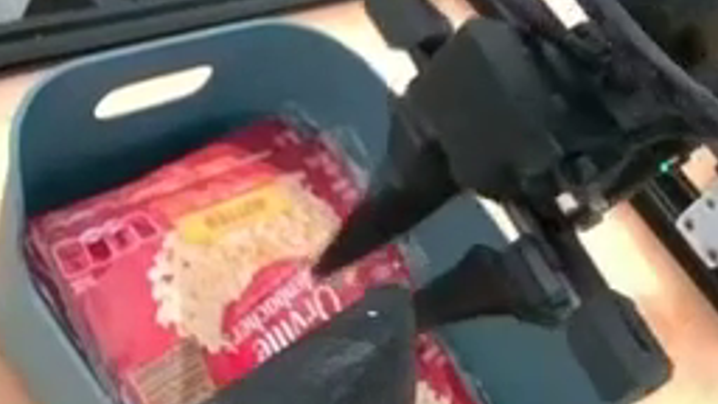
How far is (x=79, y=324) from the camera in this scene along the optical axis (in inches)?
13.93

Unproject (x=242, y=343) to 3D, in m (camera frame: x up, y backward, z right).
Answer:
(-0.057, -0.385, -0.045)

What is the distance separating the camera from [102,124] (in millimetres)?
405

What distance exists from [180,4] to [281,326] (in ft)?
0.822

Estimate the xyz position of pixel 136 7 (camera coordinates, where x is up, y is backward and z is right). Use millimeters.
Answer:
(112, -545, -123)

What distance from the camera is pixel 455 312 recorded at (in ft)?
1.090

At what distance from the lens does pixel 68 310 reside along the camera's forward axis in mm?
354

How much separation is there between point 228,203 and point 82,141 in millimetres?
63

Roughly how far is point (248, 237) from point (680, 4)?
23.1 cm

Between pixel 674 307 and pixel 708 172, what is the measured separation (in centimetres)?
18.8

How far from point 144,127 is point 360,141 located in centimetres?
10.3

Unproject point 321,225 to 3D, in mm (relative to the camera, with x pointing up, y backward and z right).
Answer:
(-11, -440, -16)

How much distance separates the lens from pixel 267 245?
1.355 ft

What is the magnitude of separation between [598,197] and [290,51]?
0.637 ft

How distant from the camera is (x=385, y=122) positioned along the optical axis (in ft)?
1.506

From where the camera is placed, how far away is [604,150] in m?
0.269

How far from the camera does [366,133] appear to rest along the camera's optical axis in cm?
46.3

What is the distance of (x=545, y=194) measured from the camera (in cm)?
26.9
